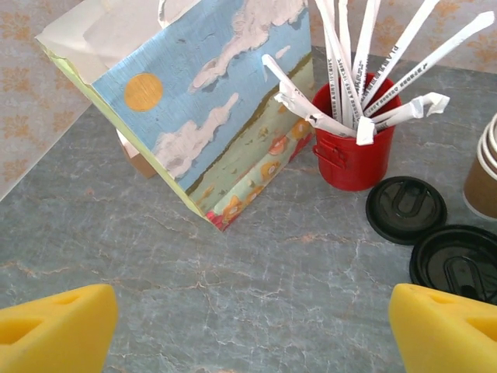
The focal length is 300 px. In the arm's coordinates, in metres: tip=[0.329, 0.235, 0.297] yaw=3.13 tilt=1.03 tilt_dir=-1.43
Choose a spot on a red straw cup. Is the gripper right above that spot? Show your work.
Red straw cup: at (352, 167)
Going straight down, the gripper lands at: (318, 350)
Error right in the image ≈ 0.065 m
Error up in the image ≈ 0.183 m
Image right, in the arm's axes = (cos(yaw), sin(yaw)) = (cos(3.13), sin(3.13)) = (-1.000, 0.012)
Image up, in the arm's axes = (-sin(yaw), cos(yaw)) = (-0.012, -1.000)
Move = error right · image right + error up · image up = 0.065 · (-1.000, 0.012) + 0.183 · (-0.012, -1.000) = (-0.067, -0.182) m
New position = tip + move = (0.329, 0.235) + (-0.067, -0.182) = (0.262, 0.053) m
Distance to move = √((-0.067)² + (-0.182)²) = 0.194 m
Lined up (within 0.02 m)? 0.194 ≥ 0.02, so no
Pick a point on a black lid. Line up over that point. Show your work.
Black lid: at (404, 207)
Going straight down, the gripper lands at: (318, 350)
Error right in the image ≈ 0.120 m
Error up in the image ≈ 0.146 m
Image right, in the arm's axes = (cos(yaw), sin(yaw)) = (cos(3.13), sin(3.13)) = (-1.000, 0.012)
Image up, in the arm's axes = (-sin(yaw), cos(yaw)) = (-0.012, -1.000)
Move = error right · image right + error up · image up = 0.120 · (-1.000, 0.012) + 0.146 · (-0.012, -1.000) = (-0.122, -0.145) m
New position = tip + move = (0.329, 0.235) + (-0.122, -0.145) = (0.207, 0.090) m
Distance to move = √((-0.122)² + (-0.145)²) = 0.189 m
Lined up to begin with (within 0.02 m)? 0.189 ≥ 0.02, so no
